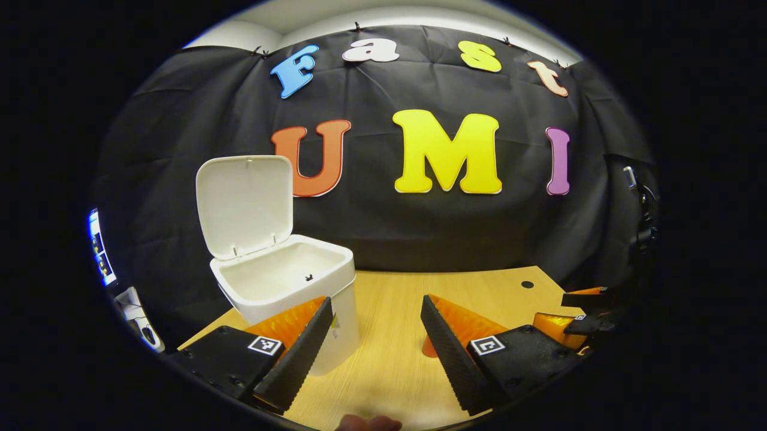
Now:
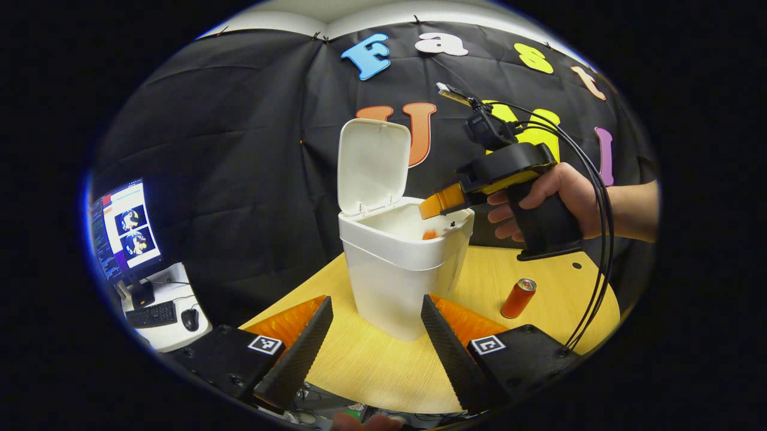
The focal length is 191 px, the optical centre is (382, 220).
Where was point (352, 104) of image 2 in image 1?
[270, 126]
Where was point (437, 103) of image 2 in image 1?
[353, 119]
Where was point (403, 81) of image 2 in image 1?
[322, 96]
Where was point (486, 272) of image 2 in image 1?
[412, 302]
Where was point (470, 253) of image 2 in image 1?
[396, 282]
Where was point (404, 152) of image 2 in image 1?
[284, 185]
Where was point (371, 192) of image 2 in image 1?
[248, 234]
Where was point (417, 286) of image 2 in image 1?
hidden
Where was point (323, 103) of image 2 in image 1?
[245, 125]
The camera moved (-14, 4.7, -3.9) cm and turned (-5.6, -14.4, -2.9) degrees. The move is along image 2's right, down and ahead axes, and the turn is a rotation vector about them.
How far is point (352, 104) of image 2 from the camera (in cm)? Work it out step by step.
Match in image 1: (270, 126)
Lens distortion: too large to triangulate
Depth ≈ 63.9 cm
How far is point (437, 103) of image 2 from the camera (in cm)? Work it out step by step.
Match in image 1: (353, 119)
Lens distortion: too large to triangulate
Depth ≈ 54.2 cm
